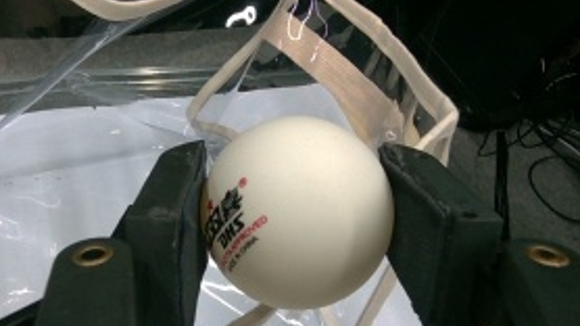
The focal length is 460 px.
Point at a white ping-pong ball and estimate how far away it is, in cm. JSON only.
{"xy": [297, 214], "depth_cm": 8.1}
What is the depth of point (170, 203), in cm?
7.6
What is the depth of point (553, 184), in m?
1.480
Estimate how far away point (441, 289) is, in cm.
7.4
